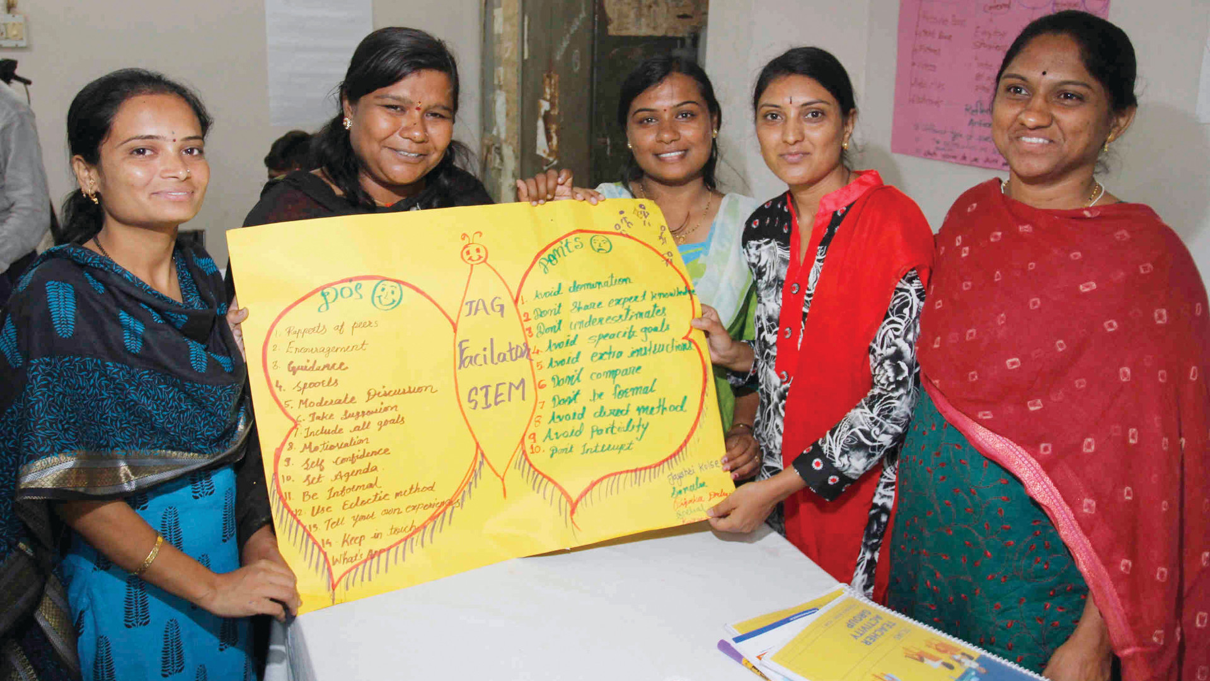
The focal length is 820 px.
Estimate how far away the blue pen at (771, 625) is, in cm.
119.1
